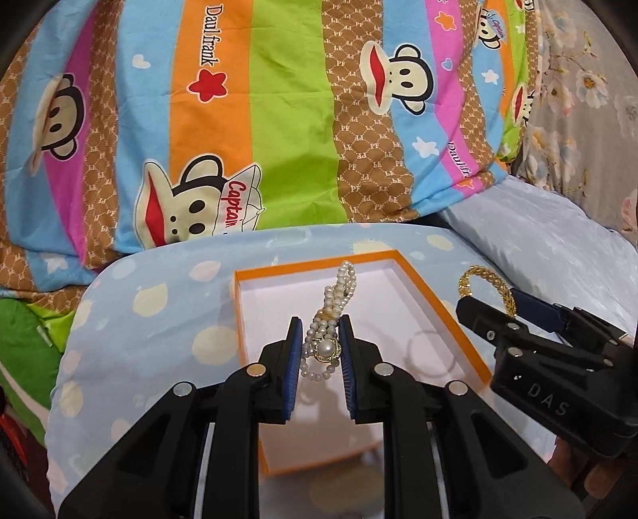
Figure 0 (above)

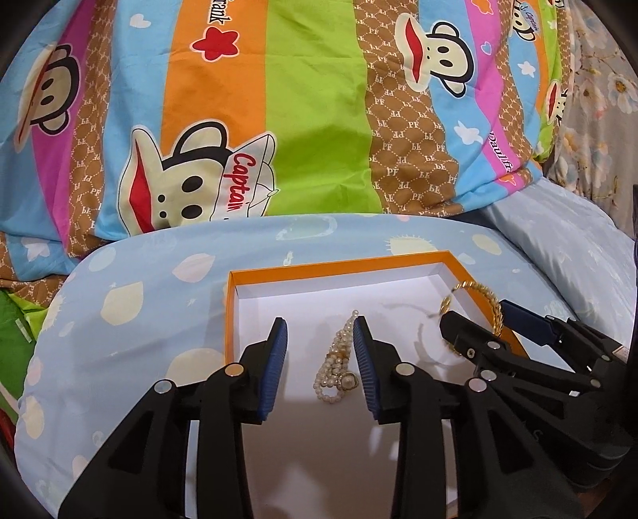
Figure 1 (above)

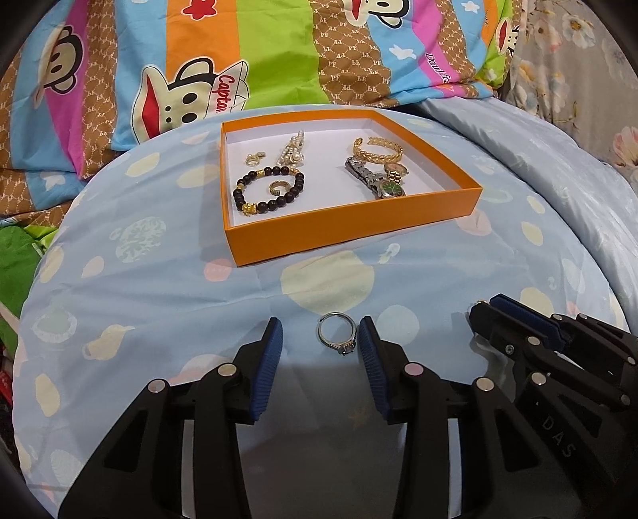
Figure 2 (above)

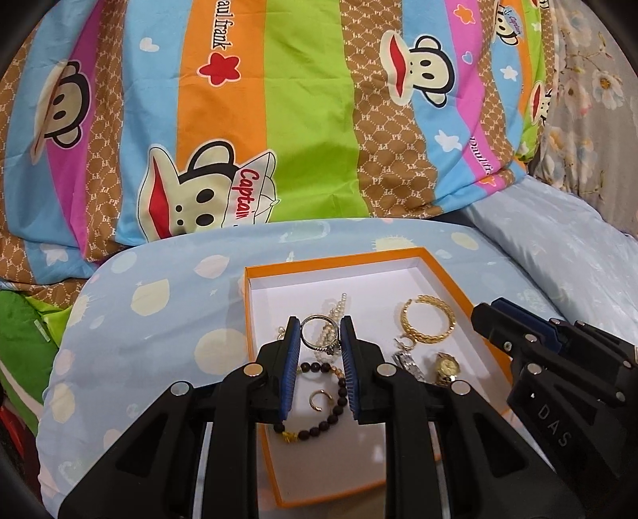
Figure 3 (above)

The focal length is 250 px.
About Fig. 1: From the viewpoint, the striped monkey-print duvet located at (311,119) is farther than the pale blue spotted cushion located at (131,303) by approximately 10.5 cm.
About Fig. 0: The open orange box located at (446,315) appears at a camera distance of 23.1 cm.
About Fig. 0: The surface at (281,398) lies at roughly 6.4 cm from the camera.
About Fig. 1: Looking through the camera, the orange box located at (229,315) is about 15.3 cm away.
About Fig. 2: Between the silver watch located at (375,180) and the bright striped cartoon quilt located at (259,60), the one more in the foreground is the silver watch.
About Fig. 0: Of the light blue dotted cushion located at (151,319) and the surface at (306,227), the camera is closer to the light blue dotted cushion located at (151,319).
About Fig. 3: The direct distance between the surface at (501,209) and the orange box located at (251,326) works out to 47.7 cm.
